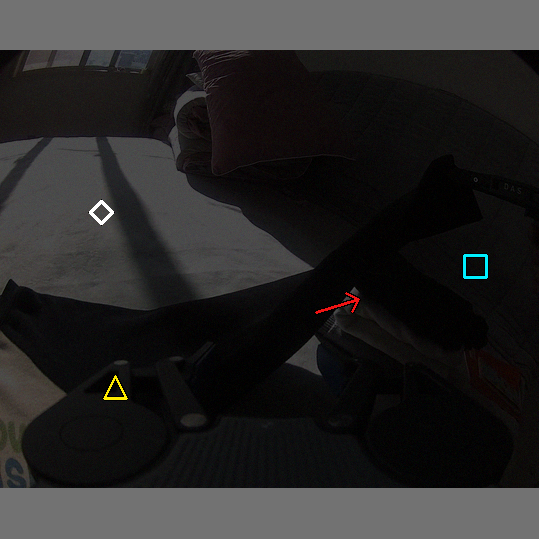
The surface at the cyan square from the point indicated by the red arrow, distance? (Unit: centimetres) 51.2
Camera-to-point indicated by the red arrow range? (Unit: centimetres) 26.3
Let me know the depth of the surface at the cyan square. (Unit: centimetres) 49.7
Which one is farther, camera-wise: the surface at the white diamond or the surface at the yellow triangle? surface at the white diamond
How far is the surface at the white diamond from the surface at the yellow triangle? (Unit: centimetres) 38.4
